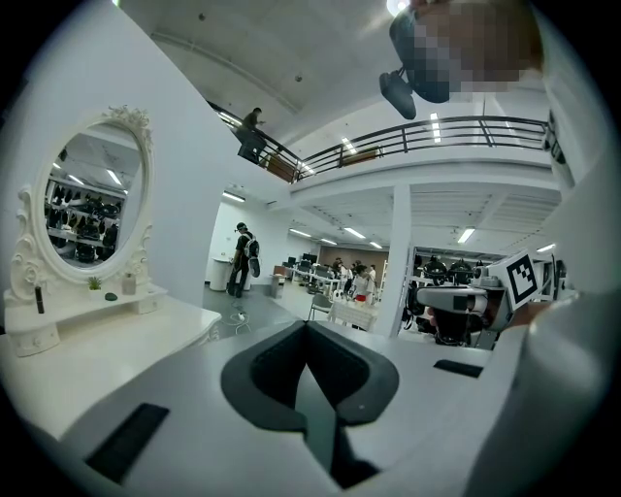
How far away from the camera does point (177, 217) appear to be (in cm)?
70.6

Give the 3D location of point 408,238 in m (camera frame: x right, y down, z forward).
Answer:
(1.256, -0.109, 1.628)

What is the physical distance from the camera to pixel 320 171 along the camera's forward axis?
3326 millimetres

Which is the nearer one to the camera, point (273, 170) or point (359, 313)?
point (359, 313)

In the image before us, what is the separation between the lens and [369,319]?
6.911 feet

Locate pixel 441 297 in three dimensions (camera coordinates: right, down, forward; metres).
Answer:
(0.174, 0.066, 0.147)

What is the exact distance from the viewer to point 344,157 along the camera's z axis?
9.122 feet

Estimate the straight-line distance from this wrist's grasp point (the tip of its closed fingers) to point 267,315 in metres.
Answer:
2.822

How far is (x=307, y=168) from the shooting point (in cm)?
365.4

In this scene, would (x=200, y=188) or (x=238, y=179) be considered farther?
(x=238, y=179)

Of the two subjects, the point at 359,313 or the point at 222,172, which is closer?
the point at 222,172

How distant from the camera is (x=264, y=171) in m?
2.953

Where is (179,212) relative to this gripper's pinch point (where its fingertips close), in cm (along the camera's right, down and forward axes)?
(-80.6, -26.8, 60.3)

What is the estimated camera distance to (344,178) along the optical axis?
7.995 ft

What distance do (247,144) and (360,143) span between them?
7.926 ft

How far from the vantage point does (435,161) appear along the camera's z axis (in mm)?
1365

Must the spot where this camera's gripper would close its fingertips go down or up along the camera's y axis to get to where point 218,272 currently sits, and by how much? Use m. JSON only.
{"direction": "down", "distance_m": 0.557}

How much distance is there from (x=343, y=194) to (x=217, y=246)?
129.32 inches

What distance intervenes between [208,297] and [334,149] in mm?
4218

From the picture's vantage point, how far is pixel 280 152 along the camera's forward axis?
3.418 meters

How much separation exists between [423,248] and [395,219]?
0.531 meters

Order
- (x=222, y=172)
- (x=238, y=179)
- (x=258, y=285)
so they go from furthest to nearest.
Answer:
(x=258, y=285) > (x=238, y=179) > (x=222, y=172)

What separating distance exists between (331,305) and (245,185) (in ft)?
10.528

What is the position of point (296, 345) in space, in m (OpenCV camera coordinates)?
(-0.009, 0.070, 0.093)

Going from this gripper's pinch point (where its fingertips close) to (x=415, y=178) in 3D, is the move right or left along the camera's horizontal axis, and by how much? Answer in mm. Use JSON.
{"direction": "right", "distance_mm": 1432}

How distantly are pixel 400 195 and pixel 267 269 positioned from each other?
411.9 cm

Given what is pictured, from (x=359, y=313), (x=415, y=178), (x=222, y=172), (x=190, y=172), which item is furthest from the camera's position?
(x=359, y=313)
